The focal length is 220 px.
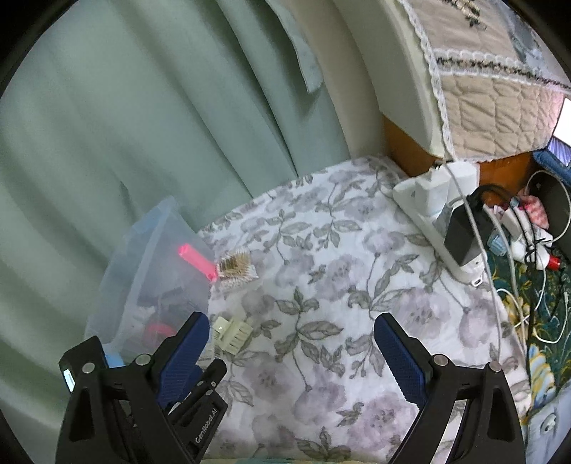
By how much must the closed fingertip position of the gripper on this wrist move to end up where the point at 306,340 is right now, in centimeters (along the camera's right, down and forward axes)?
(2.1, 7.9, 13.6)

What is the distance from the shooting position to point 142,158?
35.3 cm

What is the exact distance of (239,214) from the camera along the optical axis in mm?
515

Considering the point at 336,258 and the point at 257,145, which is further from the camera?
the point at 257,145

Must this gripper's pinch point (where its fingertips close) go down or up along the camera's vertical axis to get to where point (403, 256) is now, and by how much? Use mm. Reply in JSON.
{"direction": "up", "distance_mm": 29}

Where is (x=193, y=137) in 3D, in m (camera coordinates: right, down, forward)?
(-0.198, -0.235, 0.380)

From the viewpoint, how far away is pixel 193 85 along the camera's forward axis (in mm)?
265

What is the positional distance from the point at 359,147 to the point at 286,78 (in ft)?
0.741

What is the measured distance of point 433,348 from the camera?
18.5 centimetres

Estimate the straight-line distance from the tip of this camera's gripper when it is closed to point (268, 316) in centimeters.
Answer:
19.7

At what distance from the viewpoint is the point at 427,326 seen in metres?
0.204

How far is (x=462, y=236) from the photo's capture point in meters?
0.172

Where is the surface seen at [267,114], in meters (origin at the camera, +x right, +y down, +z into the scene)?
(-0.040, -0.254, 0.353)

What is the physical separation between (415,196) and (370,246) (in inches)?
3.88

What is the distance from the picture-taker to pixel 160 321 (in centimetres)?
26.2

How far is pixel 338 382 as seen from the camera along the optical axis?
0.215 meters

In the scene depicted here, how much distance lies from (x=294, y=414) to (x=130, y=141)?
1.768 ft

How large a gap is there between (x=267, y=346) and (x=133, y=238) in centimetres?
39.9

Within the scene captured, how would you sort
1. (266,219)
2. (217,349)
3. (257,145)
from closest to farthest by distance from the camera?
(217,349) < (257,145) < (266,219)

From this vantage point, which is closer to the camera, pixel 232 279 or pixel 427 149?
pixel 427 149

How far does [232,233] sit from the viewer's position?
48.6 centimetres

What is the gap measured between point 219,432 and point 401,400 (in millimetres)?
248

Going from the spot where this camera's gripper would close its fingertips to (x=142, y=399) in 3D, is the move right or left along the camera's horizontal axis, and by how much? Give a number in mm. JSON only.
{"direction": "left", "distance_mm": 47}

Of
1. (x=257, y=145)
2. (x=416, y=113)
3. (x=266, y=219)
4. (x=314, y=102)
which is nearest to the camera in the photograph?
(x=416, y=113)

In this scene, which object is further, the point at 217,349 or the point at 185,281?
the point at 185,281

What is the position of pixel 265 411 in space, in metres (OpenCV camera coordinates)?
(-0.030, 0.206, 0.224)

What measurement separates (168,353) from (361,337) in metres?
0.221
